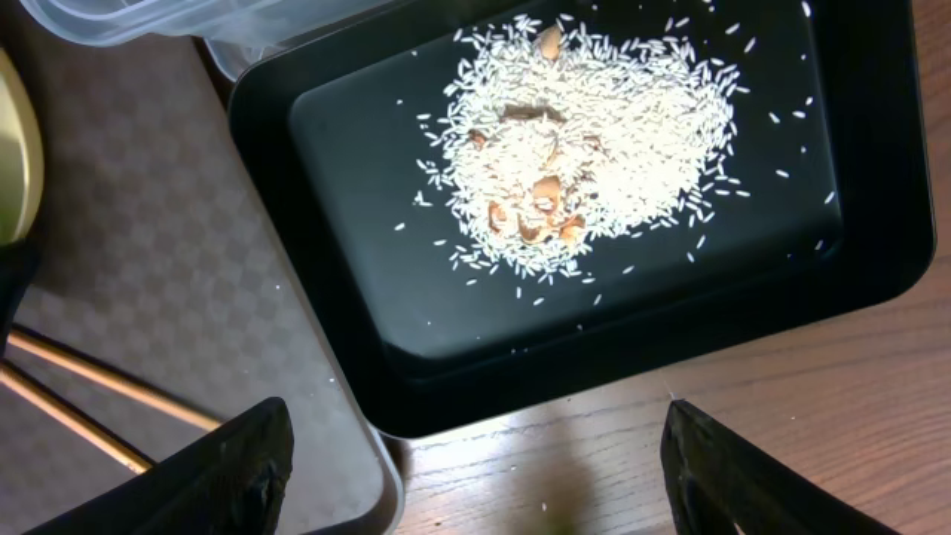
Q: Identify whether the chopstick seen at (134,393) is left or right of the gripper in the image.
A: left
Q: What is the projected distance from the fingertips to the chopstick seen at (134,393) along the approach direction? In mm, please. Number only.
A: 156
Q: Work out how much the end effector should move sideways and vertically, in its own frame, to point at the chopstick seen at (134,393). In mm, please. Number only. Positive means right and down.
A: (-203, 118)
